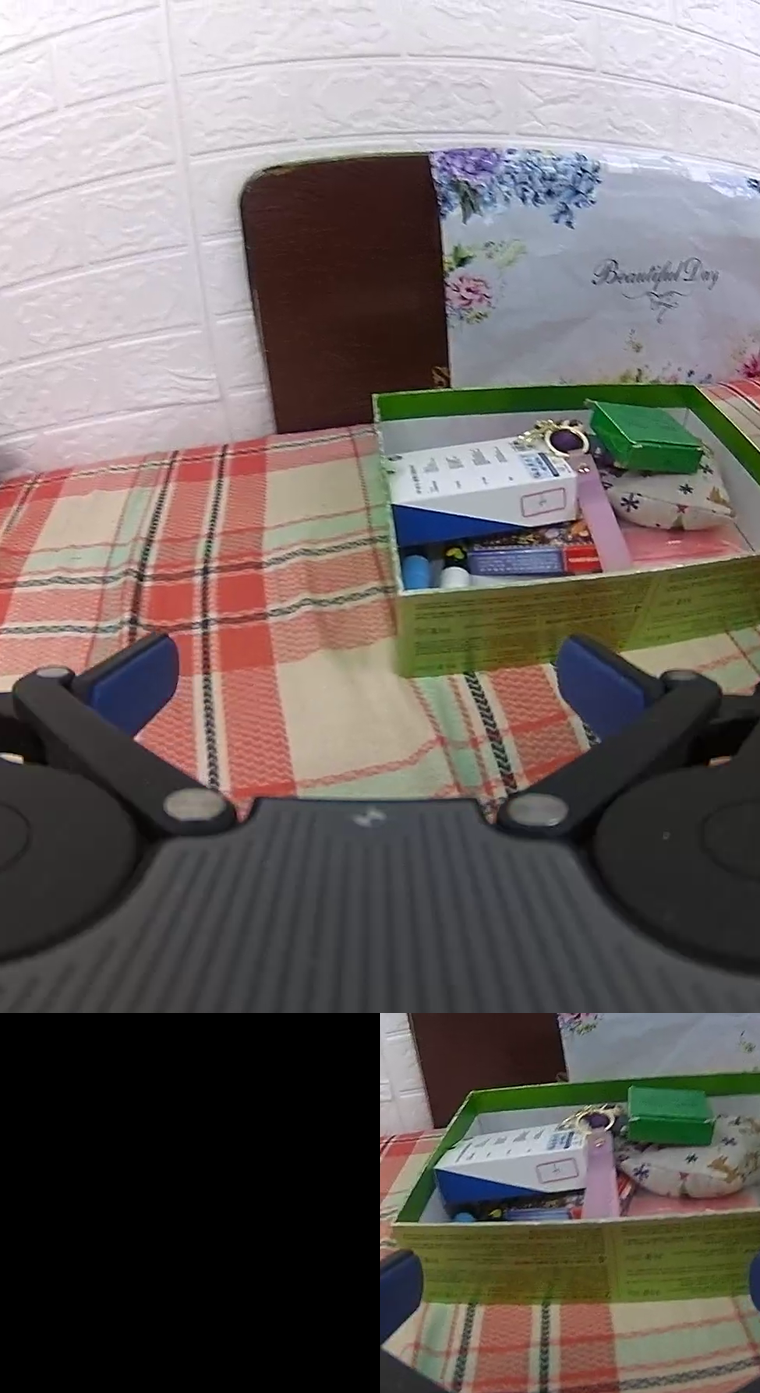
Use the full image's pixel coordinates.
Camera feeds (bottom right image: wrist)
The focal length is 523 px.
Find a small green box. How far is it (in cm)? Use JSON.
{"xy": [669, 1115], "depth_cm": 35.1}
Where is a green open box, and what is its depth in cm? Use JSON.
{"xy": [615, 1253], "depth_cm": 29.8}
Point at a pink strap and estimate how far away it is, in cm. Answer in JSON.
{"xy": [600, 1176], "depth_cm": 35.5}
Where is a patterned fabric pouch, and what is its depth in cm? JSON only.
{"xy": [699, 1166], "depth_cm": 33.7}
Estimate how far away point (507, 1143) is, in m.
0.397
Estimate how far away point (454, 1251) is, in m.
0.306
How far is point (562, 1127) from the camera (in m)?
0.411
